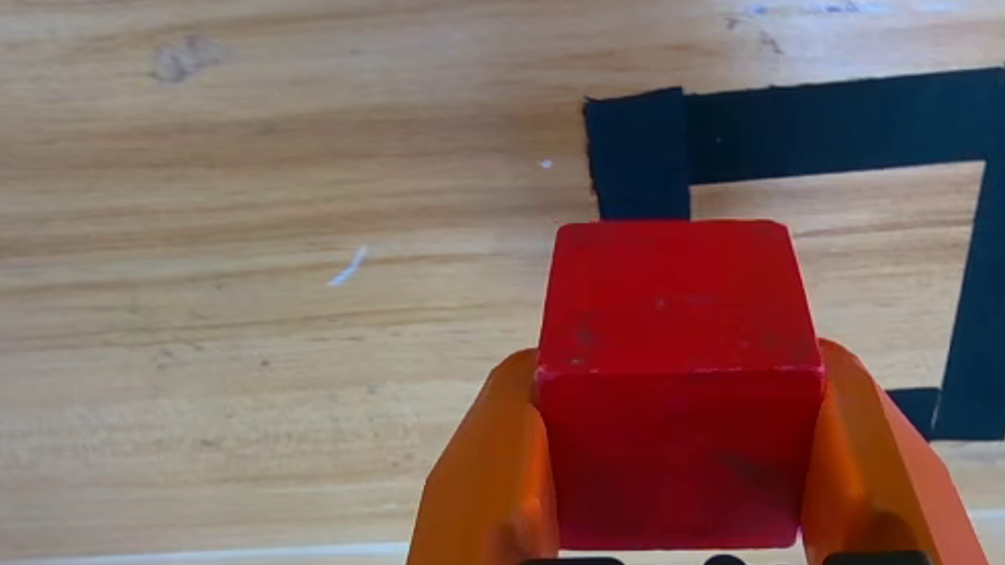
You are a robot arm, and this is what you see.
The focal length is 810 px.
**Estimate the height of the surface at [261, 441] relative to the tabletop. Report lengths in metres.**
Approx. 0.00 metres

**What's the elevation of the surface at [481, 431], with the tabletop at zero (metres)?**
Approx. 0.08 metres

